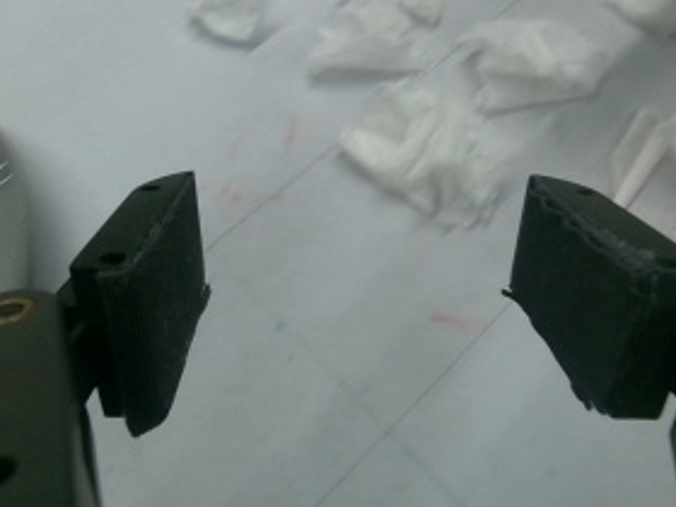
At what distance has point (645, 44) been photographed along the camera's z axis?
22.5cm

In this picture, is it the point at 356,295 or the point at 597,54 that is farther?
the point at 597,54

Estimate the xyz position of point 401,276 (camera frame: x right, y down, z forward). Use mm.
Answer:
(22, 8, 184)

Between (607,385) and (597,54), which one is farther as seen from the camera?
(597,54)

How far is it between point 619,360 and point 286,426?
10.9 centimetres

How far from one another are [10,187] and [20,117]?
0.138ft

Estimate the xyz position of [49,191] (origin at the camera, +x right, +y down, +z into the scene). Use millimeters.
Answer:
(-120, -26, 214)

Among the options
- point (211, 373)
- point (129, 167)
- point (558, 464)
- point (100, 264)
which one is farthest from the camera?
point (129, 167)

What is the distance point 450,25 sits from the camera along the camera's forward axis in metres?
0.24

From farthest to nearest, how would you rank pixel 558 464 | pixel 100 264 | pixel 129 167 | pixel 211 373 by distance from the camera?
pixel 129 167 → pixel 211 373 → pixel 558 464 → pixel 100 264

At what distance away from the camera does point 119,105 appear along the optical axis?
0.23 meters

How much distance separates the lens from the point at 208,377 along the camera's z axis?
172 mm

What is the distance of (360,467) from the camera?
0.15 metres

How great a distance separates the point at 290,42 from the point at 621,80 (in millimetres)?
144

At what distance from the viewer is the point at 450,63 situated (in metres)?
0.23

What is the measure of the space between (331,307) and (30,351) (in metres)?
0.12

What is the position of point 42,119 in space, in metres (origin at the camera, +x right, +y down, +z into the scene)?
(-0.135, -0.061, 0.234)

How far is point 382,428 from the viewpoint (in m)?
0.16

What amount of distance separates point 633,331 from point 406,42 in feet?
0.61

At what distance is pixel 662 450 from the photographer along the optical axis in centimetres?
15.0

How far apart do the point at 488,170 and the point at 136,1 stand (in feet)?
0.66

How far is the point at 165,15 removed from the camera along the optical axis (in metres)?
0.26

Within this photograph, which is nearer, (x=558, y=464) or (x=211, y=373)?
(x=558, y=464)
